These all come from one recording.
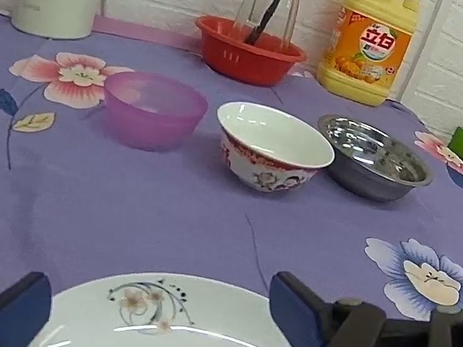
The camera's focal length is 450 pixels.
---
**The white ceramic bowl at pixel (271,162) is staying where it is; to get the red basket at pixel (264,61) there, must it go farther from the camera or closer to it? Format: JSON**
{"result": "closer"}

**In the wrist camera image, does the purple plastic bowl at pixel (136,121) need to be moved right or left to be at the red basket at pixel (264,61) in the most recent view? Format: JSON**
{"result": "right"}

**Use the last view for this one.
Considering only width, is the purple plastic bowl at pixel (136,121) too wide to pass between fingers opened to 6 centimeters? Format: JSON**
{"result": true}

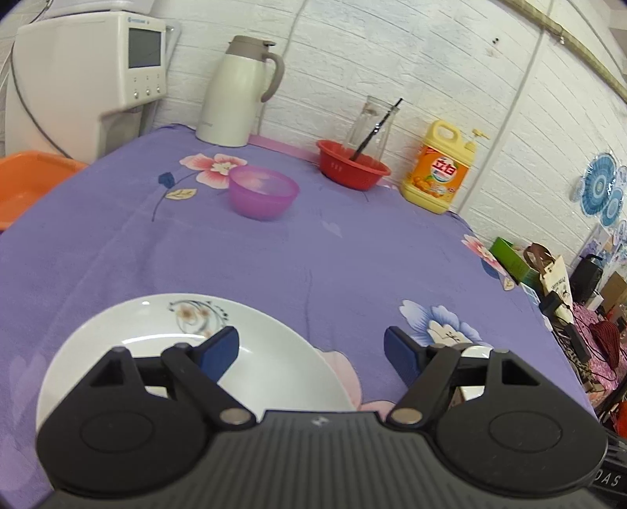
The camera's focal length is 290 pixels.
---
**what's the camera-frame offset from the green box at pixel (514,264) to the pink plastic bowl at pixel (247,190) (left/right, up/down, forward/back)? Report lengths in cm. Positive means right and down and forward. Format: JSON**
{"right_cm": -74, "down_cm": -10, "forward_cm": -50}

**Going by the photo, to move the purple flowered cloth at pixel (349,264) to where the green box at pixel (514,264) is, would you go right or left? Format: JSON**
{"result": "right"}

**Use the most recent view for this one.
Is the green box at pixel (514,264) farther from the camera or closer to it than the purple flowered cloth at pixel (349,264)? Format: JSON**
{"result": "farther"}

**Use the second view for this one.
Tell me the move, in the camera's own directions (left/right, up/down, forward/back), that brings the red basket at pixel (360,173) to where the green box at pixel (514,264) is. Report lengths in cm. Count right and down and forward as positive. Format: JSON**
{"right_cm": 57, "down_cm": 19, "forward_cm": 24}

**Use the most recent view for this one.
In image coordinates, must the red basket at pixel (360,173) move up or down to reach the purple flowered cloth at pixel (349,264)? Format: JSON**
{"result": "down"}

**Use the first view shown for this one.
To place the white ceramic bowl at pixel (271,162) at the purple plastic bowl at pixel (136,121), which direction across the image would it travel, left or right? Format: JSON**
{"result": "left"}

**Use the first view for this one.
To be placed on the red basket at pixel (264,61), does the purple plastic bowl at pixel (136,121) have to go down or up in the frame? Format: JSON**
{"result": "up"}

